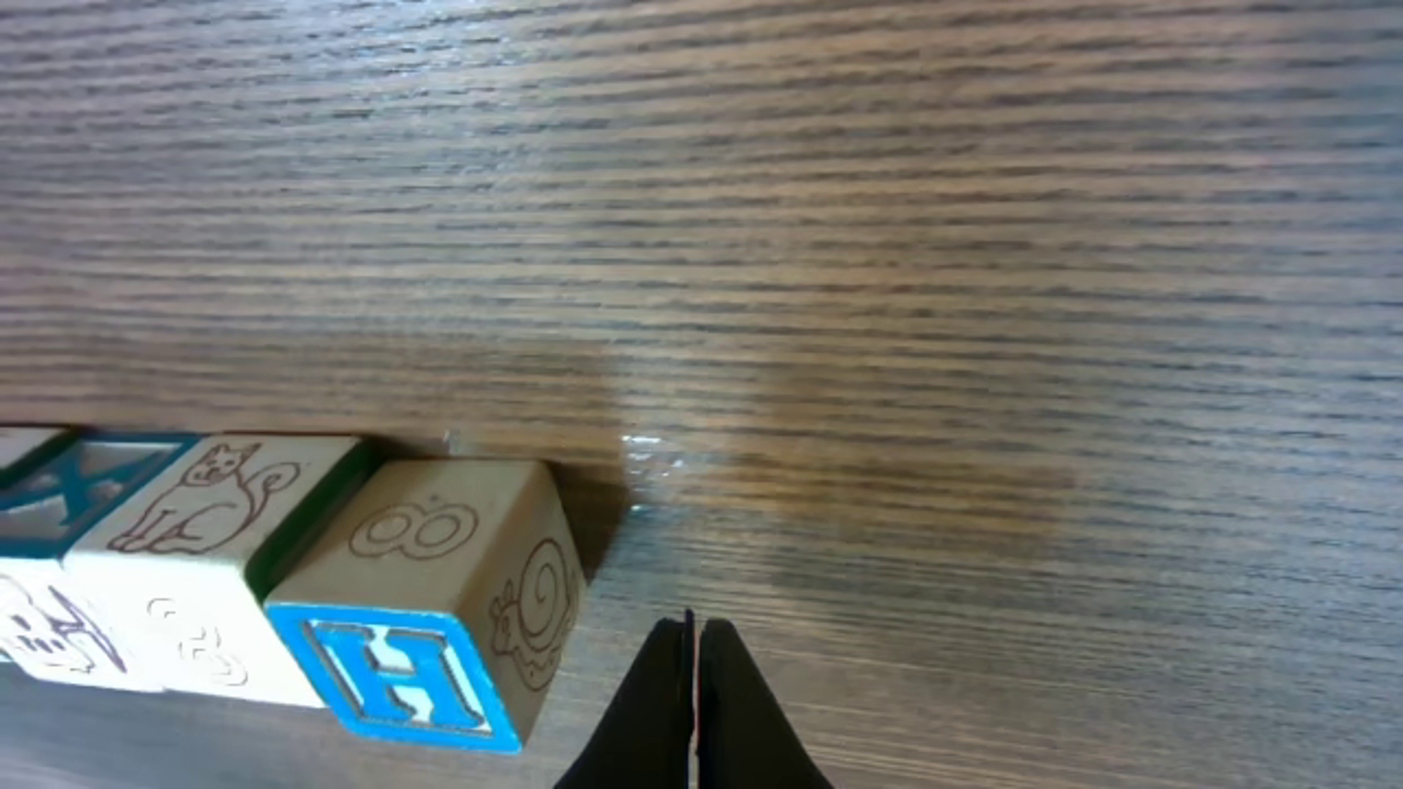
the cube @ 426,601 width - 0.043 m
